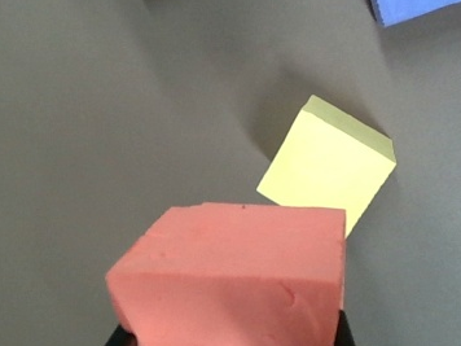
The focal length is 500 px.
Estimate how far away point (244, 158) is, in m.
0.370
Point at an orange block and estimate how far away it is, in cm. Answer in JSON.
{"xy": [235, 329], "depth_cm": 12.9}
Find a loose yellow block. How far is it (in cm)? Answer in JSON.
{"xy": [328, 167], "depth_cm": 29.9}
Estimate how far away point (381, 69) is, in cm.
33.5
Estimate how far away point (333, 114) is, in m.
0.321
